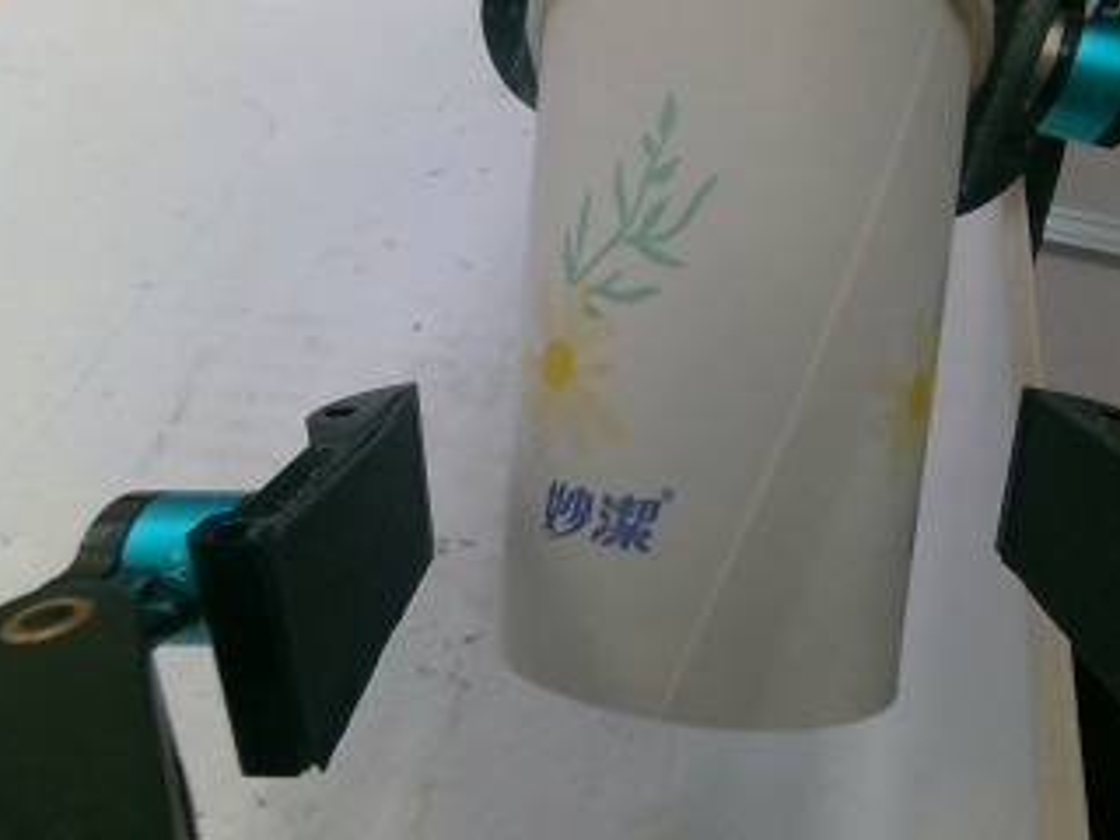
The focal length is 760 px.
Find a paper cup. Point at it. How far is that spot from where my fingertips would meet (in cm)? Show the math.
Where the fingertips would meet: at (712, 469), depth ≈ 11.4 cm
Paper cup: at (747, 155), depth ≈ 8.5 cm
Forward = object depth - fingertip depth = 8.5 - 11.4 = -2.9 cm
Right of the fingertips ≈ 0.1 cm
Down from the fingertips ≈ -3.7 cm
Distance = √(forward² + right² + down²) = √((-2.9)² + 0.1² + (-3.7)²) = 4.7 cm
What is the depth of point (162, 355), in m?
0.26
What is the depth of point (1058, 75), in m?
0.10
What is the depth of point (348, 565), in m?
0.08
